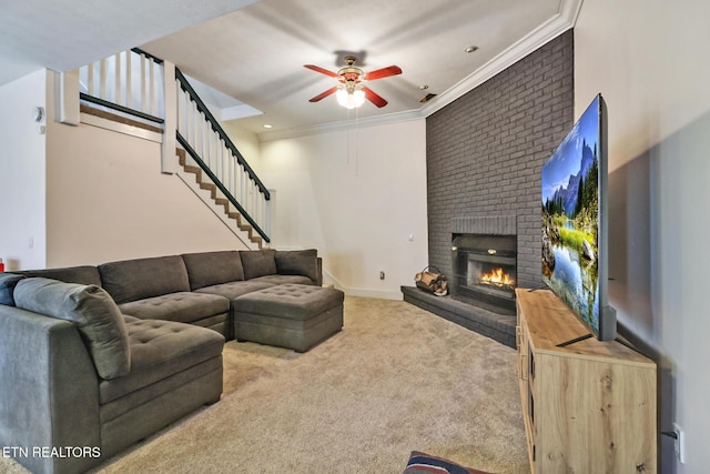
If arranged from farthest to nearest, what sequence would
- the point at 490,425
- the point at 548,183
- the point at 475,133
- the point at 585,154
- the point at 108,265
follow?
the point at 475,133
the point at 108,265
the point at 548,183
the point at 490,425
the point at 585,154

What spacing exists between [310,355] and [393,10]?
2874 mm

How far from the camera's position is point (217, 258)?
395 centimetres

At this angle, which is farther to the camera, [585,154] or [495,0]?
[495,0]

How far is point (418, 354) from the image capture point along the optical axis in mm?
2900

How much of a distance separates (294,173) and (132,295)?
353 centimetres

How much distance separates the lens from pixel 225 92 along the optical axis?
4.29 metres

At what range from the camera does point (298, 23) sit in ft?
9.23

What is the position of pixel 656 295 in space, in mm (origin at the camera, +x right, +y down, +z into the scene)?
(1230, 240, 1373)

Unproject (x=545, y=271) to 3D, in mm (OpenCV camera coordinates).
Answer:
(1354, 245, 2393)

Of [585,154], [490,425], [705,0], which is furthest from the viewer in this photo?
[490,425]

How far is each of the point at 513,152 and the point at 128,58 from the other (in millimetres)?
4040

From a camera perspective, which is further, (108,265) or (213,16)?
(108,265)

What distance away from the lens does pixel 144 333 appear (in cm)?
199

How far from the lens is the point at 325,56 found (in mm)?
3352

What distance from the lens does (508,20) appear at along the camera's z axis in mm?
2793

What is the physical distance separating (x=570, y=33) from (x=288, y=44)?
243 cm

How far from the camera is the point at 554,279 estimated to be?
2.08 m

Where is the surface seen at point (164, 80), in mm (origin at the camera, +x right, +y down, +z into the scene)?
(-2107, -1732, 3723)

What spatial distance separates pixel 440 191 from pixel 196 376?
364 centimetres

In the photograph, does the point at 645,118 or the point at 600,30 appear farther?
the point at 600,30

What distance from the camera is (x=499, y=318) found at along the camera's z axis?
3322 millimetres

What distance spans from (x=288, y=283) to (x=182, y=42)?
8.69ft
